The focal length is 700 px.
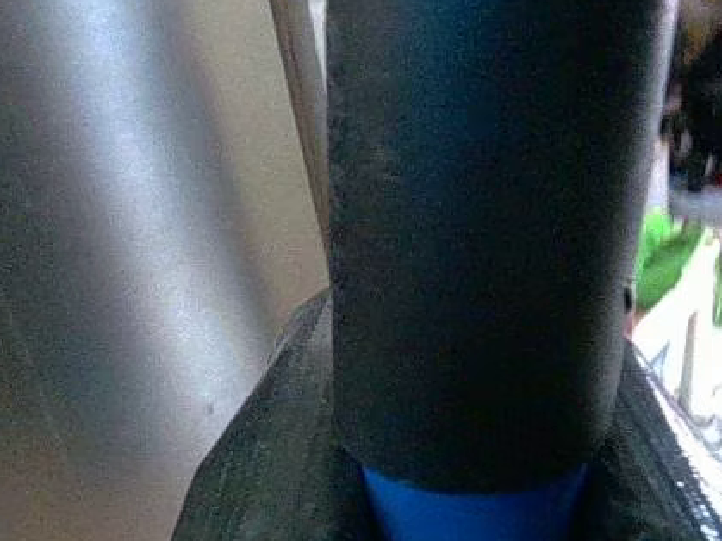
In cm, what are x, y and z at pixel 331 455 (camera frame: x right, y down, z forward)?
(-0.3, 1.6, 6.2)

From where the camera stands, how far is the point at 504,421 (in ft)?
0.179

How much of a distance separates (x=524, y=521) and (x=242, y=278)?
0.844m

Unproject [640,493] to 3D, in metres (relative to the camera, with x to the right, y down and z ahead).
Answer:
(0.024, 0.019, 0.059)

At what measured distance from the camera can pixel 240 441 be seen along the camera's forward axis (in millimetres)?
65

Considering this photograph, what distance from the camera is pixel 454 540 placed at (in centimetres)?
5.9

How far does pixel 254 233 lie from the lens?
2.926 feet

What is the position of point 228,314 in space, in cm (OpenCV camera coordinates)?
(-16.3, 5.4, 87.5)

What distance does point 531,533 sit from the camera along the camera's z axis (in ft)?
0.194

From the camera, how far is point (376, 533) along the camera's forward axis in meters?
0.061

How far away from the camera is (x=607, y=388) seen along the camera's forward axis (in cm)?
5.9

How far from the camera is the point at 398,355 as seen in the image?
55 mm

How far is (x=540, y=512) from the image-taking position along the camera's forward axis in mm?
58

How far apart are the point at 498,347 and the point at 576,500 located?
0.061ft

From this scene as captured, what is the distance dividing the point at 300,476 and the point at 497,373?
0.063ft

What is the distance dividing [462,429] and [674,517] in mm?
20

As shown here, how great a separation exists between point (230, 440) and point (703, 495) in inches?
1.65
